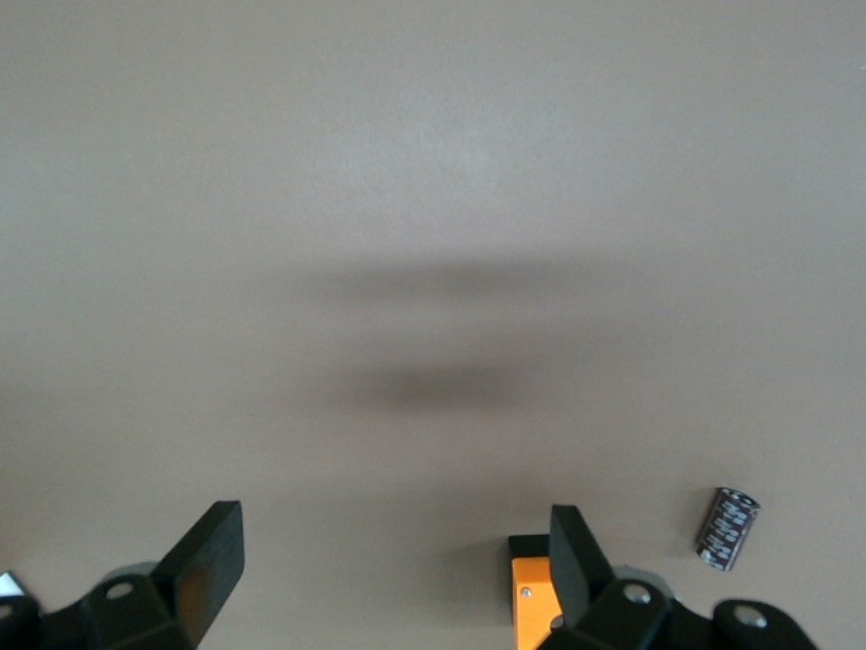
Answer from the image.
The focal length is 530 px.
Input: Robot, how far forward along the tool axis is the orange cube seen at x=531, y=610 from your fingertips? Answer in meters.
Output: 0.219 m
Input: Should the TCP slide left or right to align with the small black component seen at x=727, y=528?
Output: right
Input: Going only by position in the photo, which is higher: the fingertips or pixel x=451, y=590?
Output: the fingertips
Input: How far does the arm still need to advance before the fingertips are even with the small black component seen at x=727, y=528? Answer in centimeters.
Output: 24.7 cm
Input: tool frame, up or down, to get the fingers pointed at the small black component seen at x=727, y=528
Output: down
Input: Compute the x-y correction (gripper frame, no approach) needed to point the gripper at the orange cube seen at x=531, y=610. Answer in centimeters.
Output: right: 8.6 cm and down: 18.6 cm
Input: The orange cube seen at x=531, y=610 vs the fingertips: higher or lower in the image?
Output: lower
